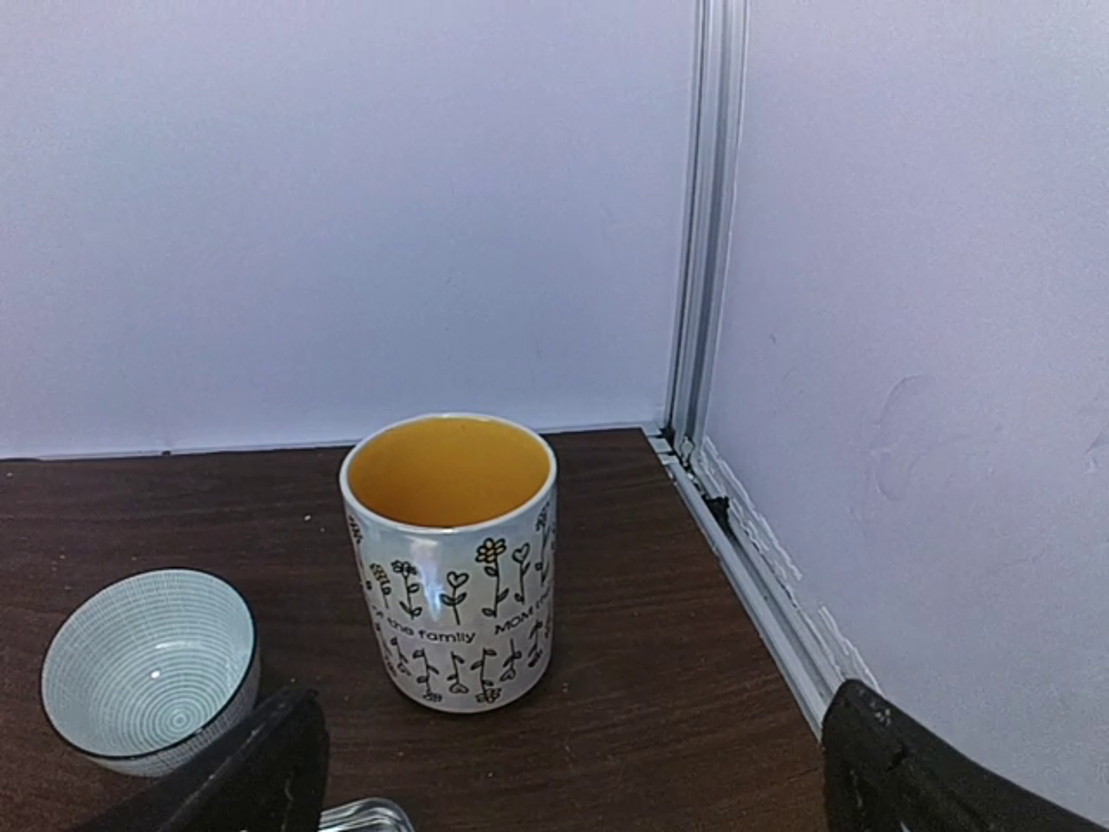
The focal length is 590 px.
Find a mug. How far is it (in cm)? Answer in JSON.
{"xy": [447, 494], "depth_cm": 27.4}
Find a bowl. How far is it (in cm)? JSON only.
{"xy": [151, 666], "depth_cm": 22.6}
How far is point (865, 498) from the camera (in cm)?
30.9
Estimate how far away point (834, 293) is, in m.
0.326
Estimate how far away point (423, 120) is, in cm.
39.4
